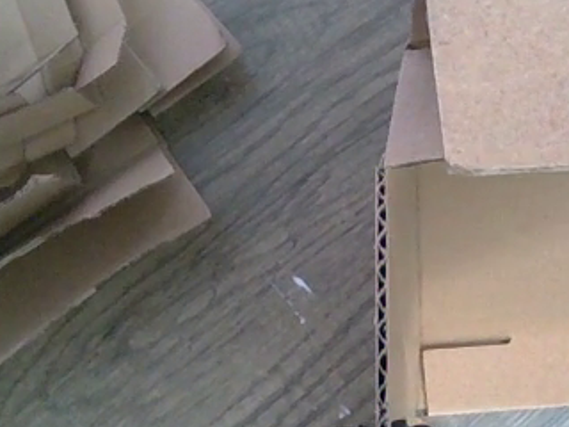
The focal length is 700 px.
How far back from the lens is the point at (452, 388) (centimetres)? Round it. 29
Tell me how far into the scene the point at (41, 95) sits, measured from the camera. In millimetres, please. 352
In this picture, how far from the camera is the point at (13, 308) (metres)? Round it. 0.32
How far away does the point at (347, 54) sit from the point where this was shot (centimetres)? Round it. 37
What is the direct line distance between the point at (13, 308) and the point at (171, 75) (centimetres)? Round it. 13
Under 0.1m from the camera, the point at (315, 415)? No.
